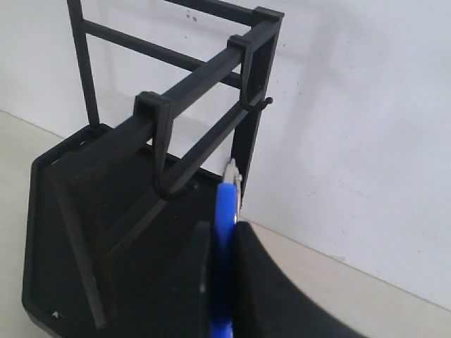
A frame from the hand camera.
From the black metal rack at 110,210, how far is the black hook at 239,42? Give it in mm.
250 mm
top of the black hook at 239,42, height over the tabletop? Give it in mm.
391 mm
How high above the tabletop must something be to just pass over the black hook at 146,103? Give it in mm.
393 mm
